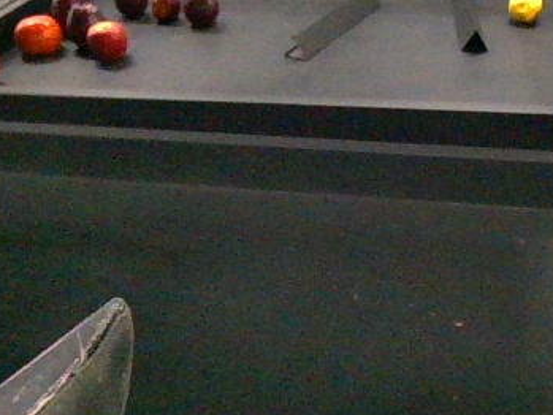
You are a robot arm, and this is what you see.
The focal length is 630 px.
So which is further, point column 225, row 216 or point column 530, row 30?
Point column 530, row 30.

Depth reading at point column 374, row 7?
139.3 cm.

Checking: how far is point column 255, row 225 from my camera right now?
78.7 cm.

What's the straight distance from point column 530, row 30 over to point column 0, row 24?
106.9 cm.

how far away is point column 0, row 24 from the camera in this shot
131.2 cm.

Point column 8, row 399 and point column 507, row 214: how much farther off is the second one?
68.3 cm.

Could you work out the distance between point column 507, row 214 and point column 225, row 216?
35.4 cm.

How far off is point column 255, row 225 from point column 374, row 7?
80.7 cm.

